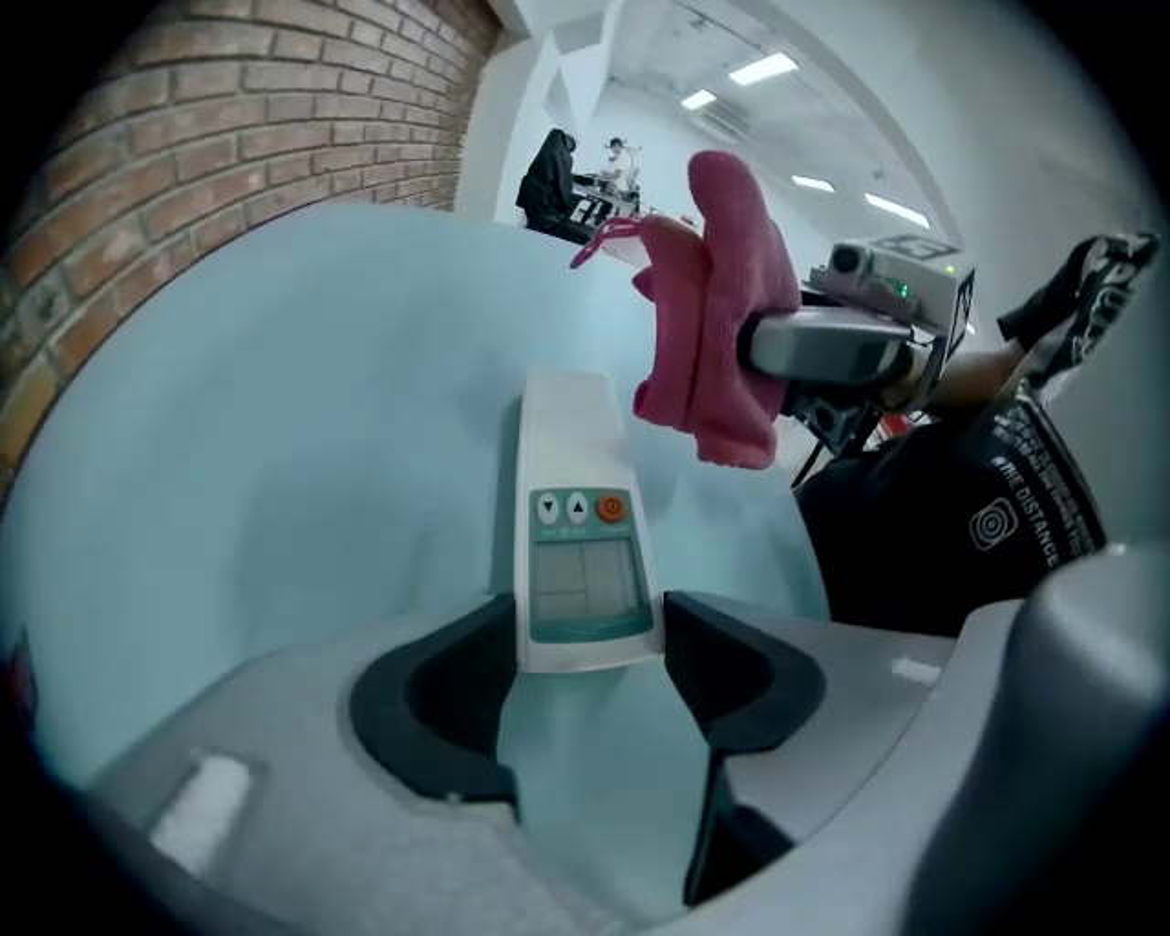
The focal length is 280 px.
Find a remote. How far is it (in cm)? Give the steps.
Pixel: (578, 532)
Endpoints: (513, 526), (644, 516)
Size in the image = sqrt((644 - 513)^2 + (526 - 516)^2) = 131 px
True size ≈ 5.0 cm
Distance from the camera = focal length * true size / size in the image = 280 * 5.0 / 131 = 10.7 cm
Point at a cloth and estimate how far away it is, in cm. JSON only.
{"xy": [717, 311], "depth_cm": 8.7}
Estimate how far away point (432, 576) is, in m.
0.099
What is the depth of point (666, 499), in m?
0.163
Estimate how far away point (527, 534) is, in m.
0.098
